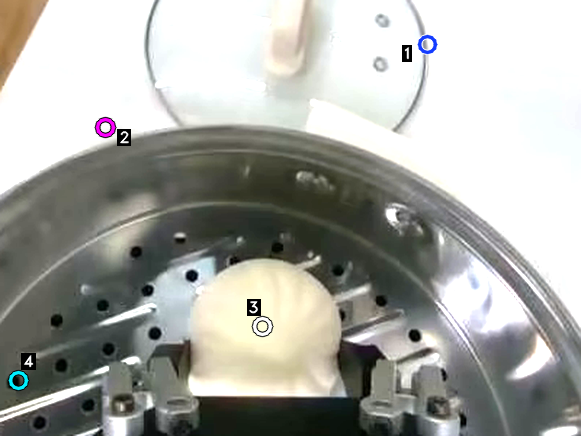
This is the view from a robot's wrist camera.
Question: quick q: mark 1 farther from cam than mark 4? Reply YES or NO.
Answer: YES

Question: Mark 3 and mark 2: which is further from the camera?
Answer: mark 2

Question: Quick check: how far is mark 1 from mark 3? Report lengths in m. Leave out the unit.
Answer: 0.398

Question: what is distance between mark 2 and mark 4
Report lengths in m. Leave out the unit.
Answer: 0.278

